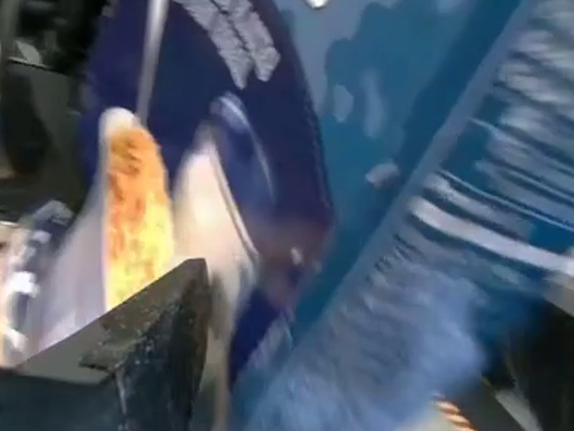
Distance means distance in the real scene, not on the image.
[request] I'd like to know the distance between pixel (199, 9) and pixel (492, 78). Reply in plain English.
[reply] Somewhere around 102 mm.
[request] Would you say pixel (492, 78) sits under 100 mm away from the camera?
[reply] yes
[request] how far pixel (292, 153) from pixel (57, 240)
Reply in plain English.
[reply] They're about 167 mm apart.
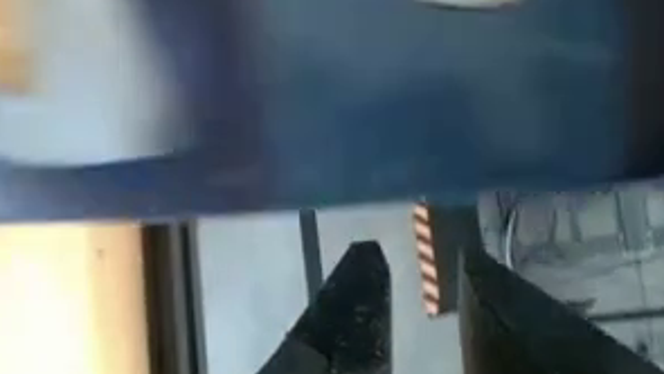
[request] I'd like to know the distance between pixel (55, 334) and pixel (55, 273). Reply in plain English.
[reply] Somewhere around 26 mm.
[request] Would you say pixel (55, 273) sits under 200 mm away from the camera?
[reply] no
[request] how far pixel (57, 264) from pixel (611, 212)
Reply in plain English.
[reply] They're about 2906 mm apart.
